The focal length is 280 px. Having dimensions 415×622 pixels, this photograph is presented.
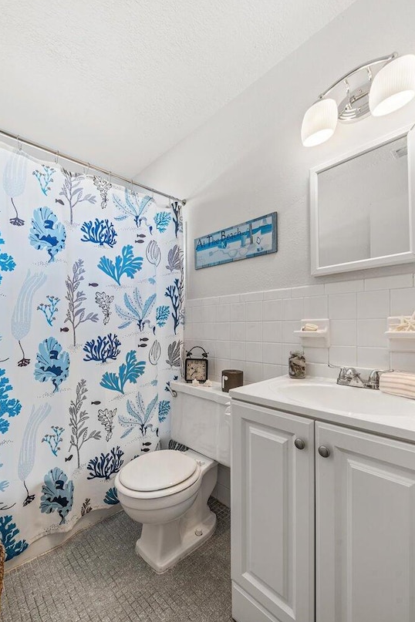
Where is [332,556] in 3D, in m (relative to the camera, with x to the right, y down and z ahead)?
(0.34, 0.67, 0.75)

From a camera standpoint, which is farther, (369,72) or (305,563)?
(369,72)

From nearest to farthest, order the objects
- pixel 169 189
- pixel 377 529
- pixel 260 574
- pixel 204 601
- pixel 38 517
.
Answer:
1. pixel 377 529
2. pixel 260 574
3. pixel 204 601
4. pixel 38 517
5. pixel 169 189

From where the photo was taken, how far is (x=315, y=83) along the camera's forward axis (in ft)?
4.58

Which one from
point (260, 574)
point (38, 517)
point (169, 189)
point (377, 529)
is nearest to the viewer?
point (377, 529)

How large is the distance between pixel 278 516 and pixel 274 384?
446 mm

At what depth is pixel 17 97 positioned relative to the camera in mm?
1625

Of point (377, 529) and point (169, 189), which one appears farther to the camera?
point (169, 189)

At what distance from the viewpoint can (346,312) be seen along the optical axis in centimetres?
124

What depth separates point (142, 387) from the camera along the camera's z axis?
67.1 inches

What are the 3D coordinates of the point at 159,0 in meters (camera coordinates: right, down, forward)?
(-0.21, -1.28, 1.23)

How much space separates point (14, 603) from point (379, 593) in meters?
1.35

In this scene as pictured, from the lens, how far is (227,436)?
142 centimetres

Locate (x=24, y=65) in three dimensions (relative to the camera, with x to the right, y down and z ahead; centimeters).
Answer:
(-93, -123, 144)

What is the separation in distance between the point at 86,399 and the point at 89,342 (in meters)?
0.31

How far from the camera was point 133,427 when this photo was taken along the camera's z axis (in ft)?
5.42

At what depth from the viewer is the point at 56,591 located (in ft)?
3.63

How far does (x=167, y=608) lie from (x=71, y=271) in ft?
5.06

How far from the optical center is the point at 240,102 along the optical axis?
171cm

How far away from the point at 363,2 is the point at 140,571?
2638mm

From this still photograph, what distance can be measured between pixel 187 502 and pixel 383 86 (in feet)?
5.99

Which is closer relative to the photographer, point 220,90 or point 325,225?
point 325,225

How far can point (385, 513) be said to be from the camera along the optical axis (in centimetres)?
68
